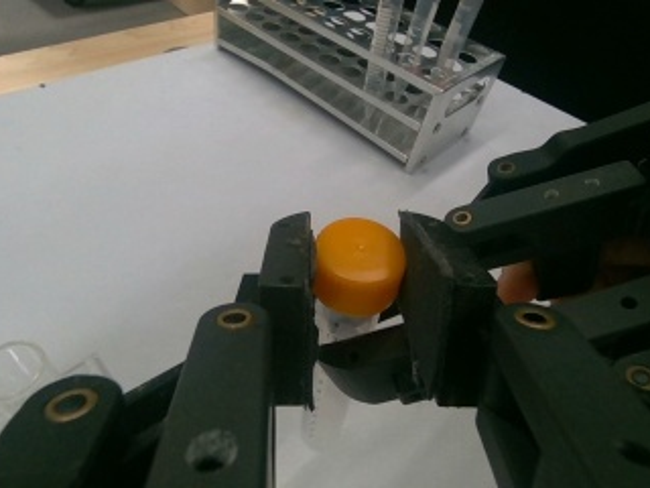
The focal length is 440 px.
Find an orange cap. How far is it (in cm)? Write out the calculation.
Pixel: (360, 249)
Opposite edges: (357, 316), (363, 220)
Span in the image = √((363 − 357)² + (316 − 220)²) = 96 px
Physical span ≈ 2.4 cm
Distance = focal length × physical span ÷ span in the image = 440 × 2.4 ÷ 96 = 11.0 cm
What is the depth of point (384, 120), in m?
0.356
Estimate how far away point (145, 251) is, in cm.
26.2
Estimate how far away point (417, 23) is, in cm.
34.0
